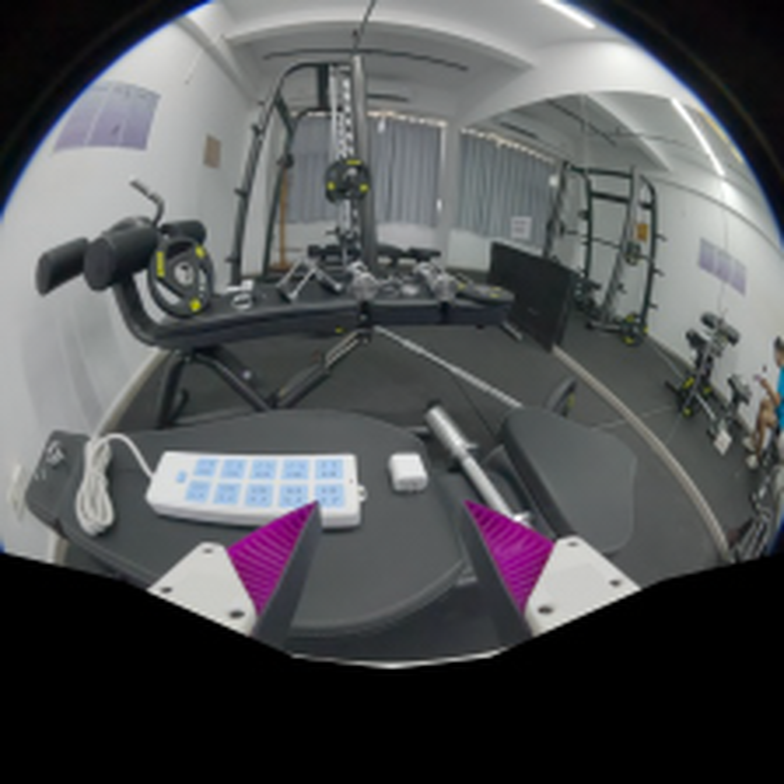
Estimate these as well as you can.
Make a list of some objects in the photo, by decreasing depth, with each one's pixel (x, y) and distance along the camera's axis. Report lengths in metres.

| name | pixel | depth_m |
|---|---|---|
| gray curtain | [498, 183] | 3.797 |
| gray curtain | [404, 155] | 3.405 |
| squat rack | [600, 313] | 3.003 |
| black weight plate | [183, 267] | 0.689 |
| white power adapter | [407, 470] | 0.398 |
| white power strip | [253, 491] | 0.334 |

